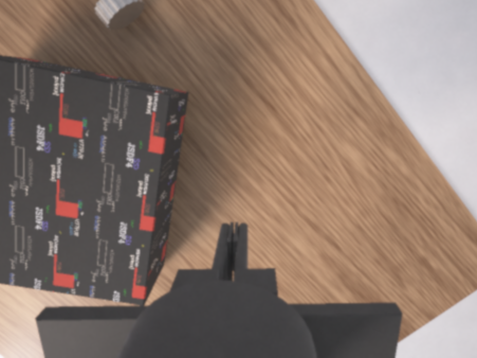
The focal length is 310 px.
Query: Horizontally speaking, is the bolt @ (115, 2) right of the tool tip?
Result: no
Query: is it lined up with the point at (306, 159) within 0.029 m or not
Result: no
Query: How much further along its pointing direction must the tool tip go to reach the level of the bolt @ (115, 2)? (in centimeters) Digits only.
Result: 6.4
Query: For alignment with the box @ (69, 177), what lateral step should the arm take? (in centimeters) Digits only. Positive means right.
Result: -10.3
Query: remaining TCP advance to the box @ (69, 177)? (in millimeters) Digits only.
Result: 39
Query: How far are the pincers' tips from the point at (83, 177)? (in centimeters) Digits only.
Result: 10.5
